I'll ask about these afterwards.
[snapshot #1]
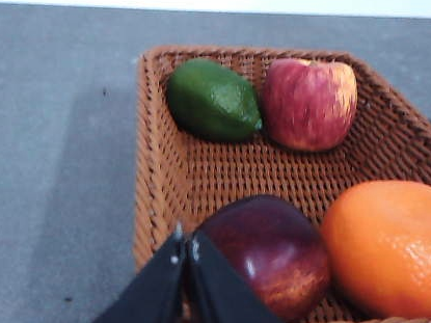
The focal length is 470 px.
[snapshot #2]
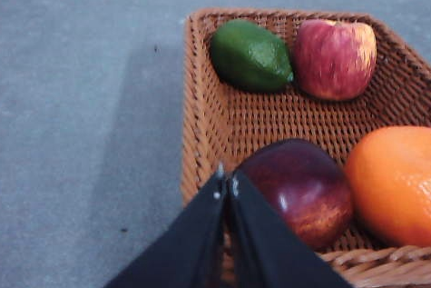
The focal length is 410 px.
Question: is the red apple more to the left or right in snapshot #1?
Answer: right

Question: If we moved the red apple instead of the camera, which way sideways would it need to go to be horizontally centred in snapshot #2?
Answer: left

